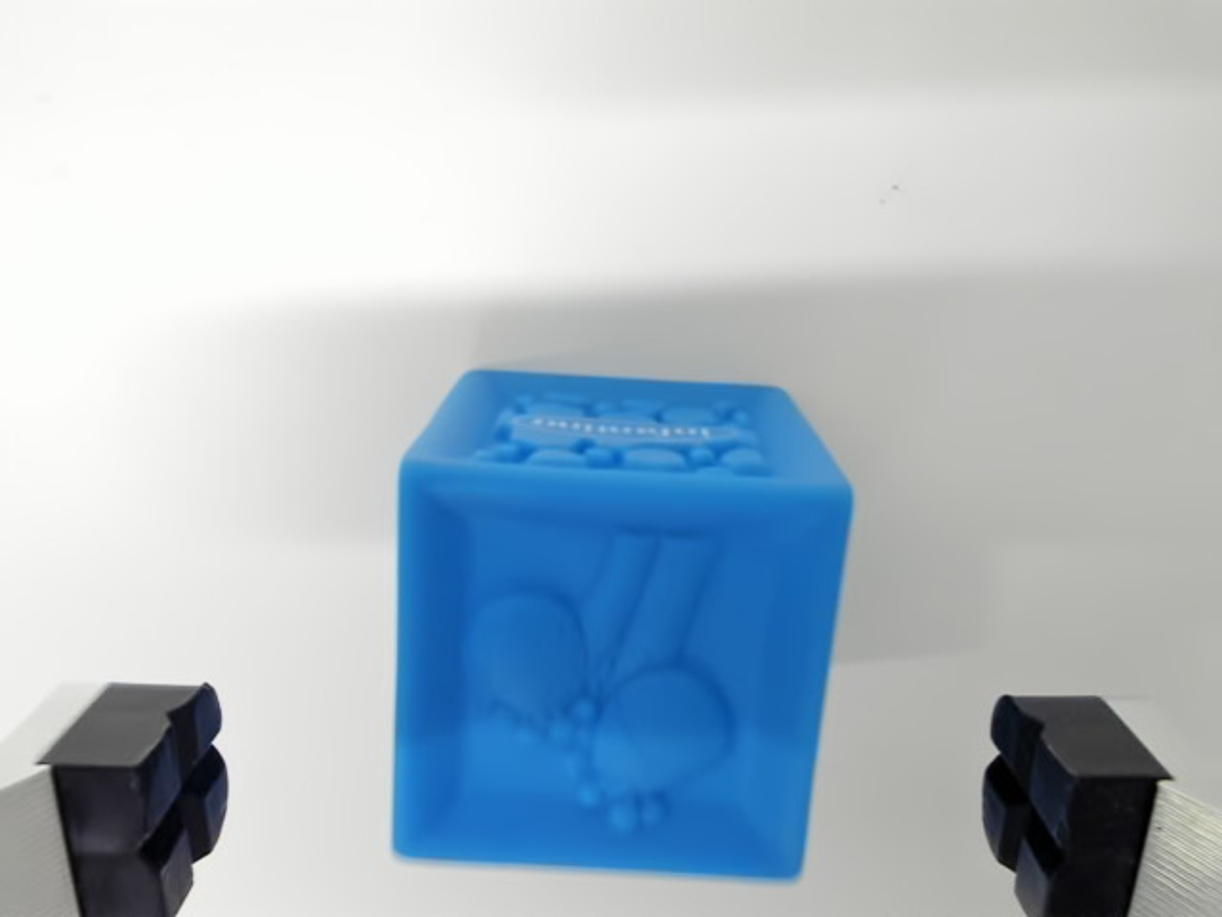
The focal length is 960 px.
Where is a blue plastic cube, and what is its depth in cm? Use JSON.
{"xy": [621, 545], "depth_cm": 11.7}
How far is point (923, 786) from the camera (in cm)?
18.3
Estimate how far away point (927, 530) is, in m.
0.169
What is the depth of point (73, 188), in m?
0.151
